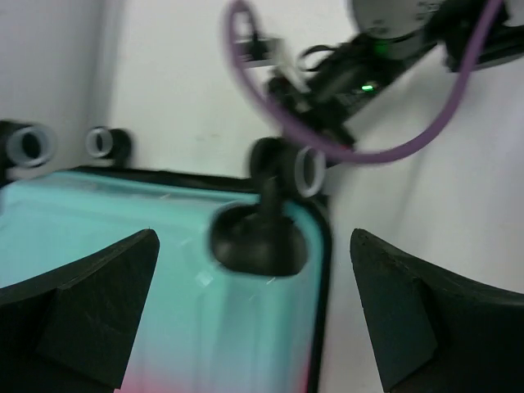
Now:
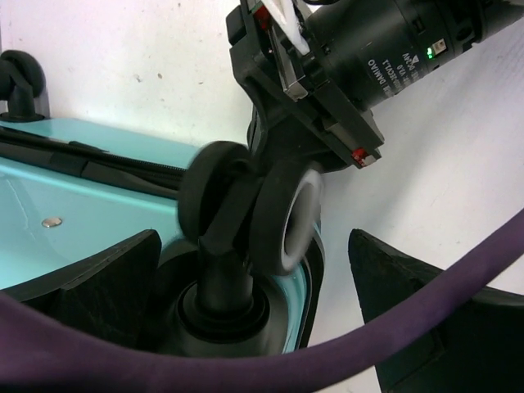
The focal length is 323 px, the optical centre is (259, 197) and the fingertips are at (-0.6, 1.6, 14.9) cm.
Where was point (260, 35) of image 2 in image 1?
[283, 88]
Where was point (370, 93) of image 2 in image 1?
[342, 113]
